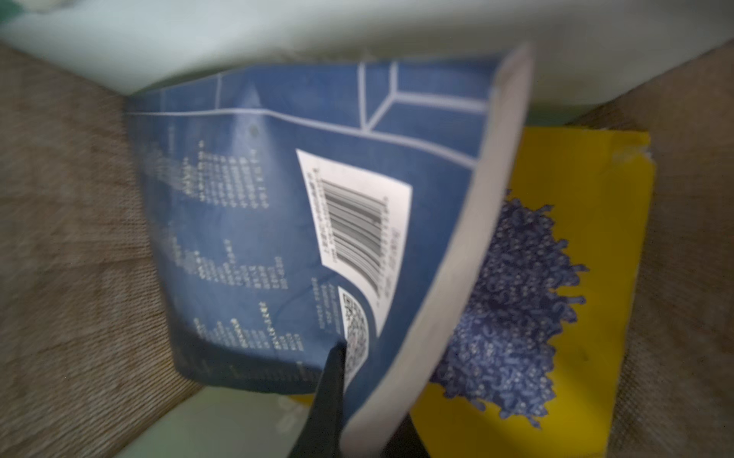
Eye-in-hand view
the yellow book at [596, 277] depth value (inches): 4
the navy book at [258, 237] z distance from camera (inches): 3
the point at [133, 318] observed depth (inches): 4
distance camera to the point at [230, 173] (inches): 3
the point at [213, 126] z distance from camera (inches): 3
